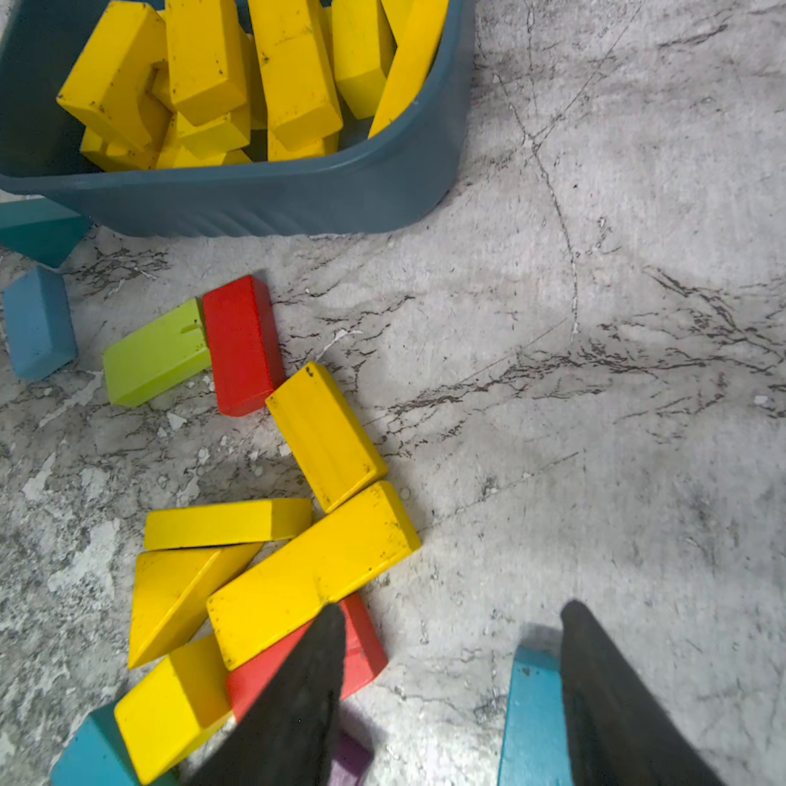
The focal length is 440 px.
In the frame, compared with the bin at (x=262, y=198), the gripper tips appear lower.
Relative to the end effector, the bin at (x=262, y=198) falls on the left.
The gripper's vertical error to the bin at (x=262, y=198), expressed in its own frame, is 6.9 cm up.
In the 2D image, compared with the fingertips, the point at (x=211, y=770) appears lower.
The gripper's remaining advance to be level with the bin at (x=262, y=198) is 13.8 cm.
